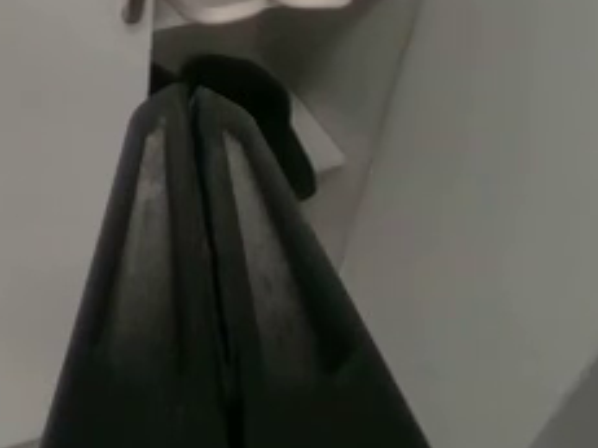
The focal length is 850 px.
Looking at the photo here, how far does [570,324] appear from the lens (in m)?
0.613

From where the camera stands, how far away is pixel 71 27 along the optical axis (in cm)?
44.8

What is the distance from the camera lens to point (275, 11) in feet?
2.702

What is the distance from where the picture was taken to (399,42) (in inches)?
26.16

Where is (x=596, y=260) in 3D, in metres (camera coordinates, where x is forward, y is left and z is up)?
(0.576, -0.177, -0.020)

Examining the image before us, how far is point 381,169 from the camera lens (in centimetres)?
72.3

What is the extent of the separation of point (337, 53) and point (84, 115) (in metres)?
0.304

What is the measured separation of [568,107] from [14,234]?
35.6 cm

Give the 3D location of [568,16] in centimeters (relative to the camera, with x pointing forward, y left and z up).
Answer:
(53.2, -15.3, 12.3)

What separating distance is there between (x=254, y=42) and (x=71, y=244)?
37.0cm

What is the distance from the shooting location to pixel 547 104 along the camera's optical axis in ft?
1.862

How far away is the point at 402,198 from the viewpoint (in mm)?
719

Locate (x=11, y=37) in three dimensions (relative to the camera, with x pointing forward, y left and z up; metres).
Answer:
(0.431, 0.153, 0.100)

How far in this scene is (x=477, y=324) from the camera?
691 millimetres

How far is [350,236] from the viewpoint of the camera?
803mm

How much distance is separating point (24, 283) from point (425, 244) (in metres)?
0.319
